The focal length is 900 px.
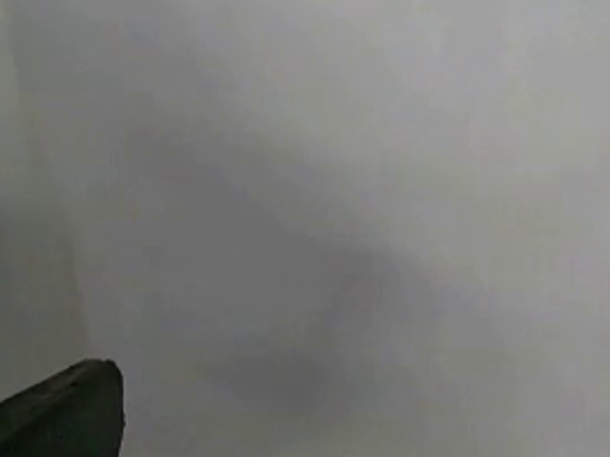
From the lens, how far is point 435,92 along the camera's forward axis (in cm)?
21.5

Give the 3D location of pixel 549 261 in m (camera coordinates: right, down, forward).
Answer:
(0.065, 0.009, 0.235)

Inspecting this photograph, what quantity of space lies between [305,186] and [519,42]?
62 mm

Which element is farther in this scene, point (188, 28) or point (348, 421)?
point (348, 421)

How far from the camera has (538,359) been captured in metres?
0.245

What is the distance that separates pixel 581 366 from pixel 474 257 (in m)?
0.049

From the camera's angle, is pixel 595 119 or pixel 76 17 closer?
pixel 76 17

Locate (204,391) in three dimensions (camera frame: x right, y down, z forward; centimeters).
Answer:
(-2.6, 4.3, 23.5)

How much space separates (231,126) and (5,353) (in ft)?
0.256

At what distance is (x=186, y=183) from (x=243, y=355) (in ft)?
0.156

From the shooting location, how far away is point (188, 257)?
0.727ft

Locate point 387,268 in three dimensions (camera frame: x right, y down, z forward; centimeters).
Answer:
(2.1, 1.0, 22.9)

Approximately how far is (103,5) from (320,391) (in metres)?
0.110

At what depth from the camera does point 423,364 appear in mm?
240

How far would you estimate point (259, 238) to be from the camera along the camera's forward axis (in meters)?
0.222

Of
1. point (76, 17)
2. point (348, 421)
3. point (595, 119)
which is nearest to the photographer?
point (76, 17)

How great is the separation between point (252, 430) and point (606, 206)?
11.1 cm

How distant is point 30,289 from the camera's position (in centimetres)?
21.9

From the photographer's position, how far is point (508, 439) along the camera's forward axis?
0.252 m

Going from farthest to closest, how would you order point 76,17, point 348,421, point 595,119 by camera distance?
point 348,421 > point 595,119 > point 76,17

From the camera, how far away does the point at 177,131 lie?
21.1 centimetres

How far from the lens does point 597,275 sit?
238 mm
